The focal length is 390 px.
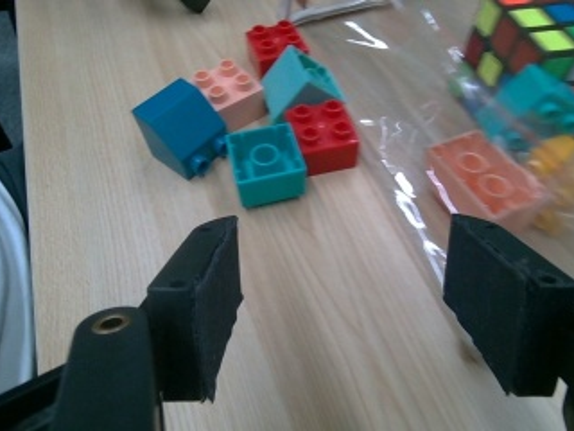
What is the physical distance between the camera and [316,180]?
0.201 m

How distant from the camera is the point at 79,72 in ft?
0.844

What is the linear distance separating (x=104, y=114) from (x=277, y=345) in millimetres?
170

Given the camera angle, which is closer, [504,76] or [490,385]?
[490,385]

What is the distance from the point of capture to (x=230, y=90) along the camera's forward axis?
213mm

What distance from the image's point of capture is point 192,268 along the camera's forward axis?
76mm

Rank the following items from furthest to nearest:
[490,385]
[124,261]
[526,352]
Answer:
1. [124,261]
2. [490,385]
3. [526,352]

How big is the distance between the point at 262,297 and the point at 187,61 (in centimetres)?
17.1

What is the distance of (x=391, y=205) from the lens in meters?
0.191

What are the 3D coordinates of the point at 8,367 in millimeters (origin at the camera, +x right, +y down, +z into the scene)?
(-133, 73, 194)

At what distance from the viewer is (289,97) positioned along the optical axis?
20.2cm

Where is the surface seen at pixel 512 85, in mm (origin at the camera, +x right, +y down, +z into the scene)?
(104, -60, 173)

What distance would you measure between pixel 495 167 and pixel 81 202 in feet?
0.656

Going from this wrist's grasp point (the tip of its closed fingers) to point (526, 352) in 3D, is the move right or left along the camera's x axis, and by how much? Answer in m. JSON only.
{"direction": "right", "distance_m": 0.029}

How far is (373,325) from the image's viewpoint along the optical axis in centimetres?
15.9

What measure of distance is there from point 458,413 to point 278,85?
173mm

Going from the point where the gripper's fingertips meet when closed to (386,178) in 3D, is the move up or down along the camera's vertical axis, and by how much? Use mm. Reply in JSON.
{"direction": "up", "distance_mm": 26}

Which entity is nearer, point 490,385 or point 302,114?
point 490,385

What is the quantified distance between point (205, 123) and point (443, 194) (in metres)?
0.122

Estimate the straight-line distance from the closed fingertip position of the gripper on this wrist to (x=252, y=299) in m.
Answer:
0.071

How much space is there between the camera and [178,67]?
25.6 cm

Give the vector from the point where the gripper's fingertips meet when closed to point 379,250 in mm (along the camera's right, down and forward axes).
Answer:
(27, 10, 66)

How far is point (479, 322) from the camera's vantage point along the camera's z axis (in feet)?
0.274

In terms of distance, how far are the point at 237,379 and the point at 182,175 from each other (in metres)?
0.104

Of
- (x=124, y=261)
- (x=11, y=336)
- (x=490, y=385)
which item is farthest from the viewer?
(x=11, y=336)

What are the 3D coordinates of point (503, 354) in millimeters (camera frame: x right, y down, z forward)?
(43, 28, 75)
